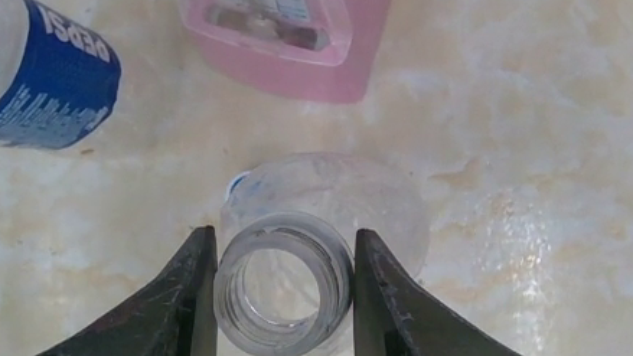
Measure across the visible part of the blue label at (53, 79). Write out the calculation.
Physical span ~ 5.3 cm
Endpoints: (23, 144), (79, 25)
Span in pixels = sqrt((79 - 23)**2 + (144 - 25)**2) = 132 px
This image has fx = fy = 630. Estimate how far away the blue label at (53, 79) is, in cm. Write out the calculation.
Distance from the camera = focal length * physical span / span in pixels = 630 * 5.3 / 132 = 25.3 cm
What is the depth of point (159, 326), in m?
0.087
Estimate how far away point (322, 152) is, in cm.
34.1
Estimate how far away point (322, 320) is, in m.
0.130
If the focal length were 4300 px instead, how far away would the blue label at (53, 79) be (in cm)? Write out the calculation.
Distance from the camera = focal length * physical span / span in pixels = 4300 * 5.3 / 132 = 172.7 cm
